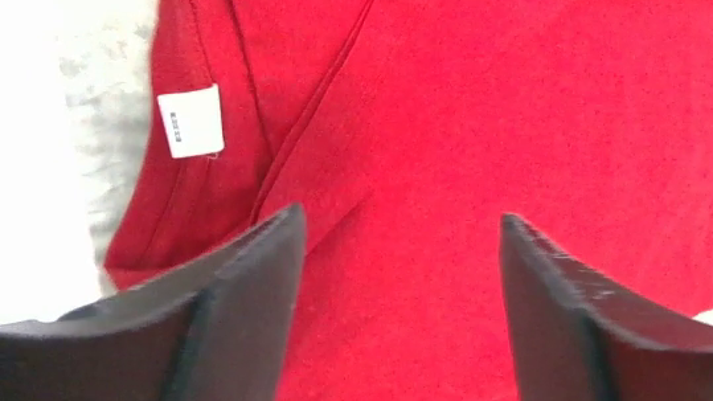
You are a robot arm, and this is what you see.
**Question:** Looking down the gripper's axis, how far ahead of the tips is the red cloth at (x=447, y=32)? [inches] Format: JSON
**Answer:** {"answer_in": 6.0}

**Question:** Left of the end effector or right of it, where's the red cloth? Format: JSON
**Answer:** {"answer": "right"}

